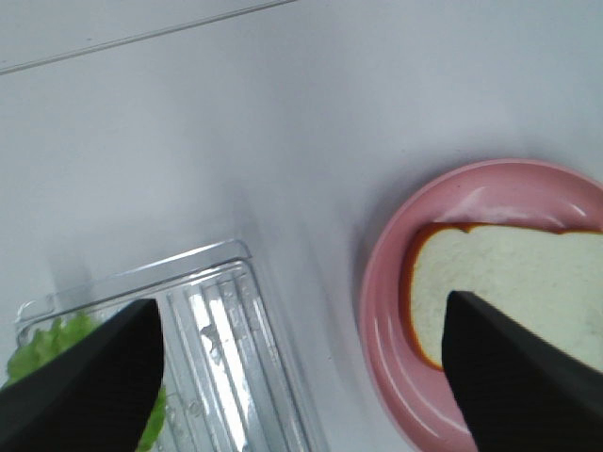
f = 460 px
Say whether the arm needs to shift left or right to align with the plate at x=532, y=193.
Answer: right
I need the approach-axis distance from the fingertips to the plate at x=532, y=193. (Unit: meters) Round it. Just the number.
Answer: 0.20
